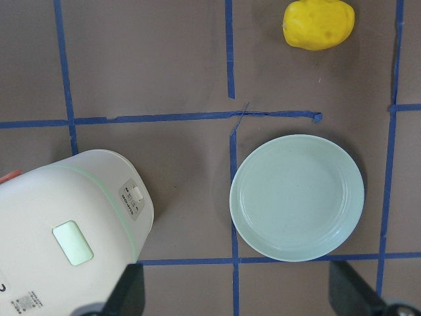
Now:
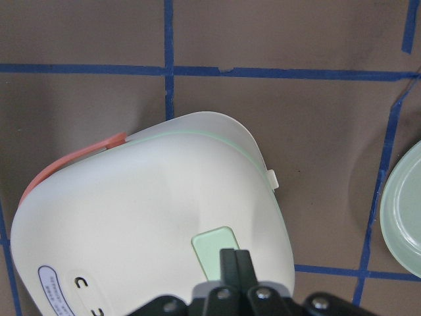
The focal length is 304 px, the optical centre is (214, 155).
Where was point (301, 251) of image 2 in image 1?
[188, 248]
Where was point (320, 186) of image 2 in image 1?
[192, 196]
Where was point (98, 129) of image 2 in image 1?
[22, 168]
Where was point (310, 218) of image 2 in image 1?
[190, 221]
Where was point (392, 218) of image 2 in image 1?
[242, 215]
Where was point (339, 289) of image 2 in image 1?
[221, 275]
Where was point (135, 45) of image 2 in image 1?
[45, 105]
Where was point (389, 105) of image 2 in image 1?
[228, 134]
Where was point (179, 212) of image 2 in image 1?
[43, 214]
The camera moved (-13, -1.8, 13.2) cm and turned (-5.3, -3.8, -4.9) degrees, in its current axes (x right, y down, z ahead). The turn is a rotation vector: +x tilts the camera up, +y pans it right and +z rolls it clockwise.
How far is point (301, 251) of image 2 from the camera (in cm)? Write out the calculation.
Same point in image 1: (188, 248)
Lens distortion: small
With the camera's turn undone = (188, 248) rotated by (5.3, 3.8, 4.9) degrees = (202, 216)
Shift in x = 202 - 301 = -99 px
Pixels from centre = 202 - 214 = -12 px
Depth = (focal length * move right - pixels from centre * move ahead) / shift = (304 * (-13) - (-12) * 13.2) / (-99) = (-3952 - (-158.4)) / (-99) = -3793.6 / (-99) = 38.3 cm
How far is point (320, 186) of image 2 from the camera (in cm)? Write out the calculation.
Same point in image 1: (192, 196)
Lens distortion: small
With the camera's turn undone = (192, 196) rotated by (5.3, 3.8, 4.9) degrees = (210, 166)
Shift in x = 210 - 320 = -110 px
Pixels from centre = 210 - 214 = -4 px
Depth = (focal length * move right - pixels from centre * move ahead) / shift = (304 * (-13) - (-4) * 13.2) / (-110) = (-3952 - (-52.8)) / (-110) = -3899.2 / (-110) = 35.4 cm
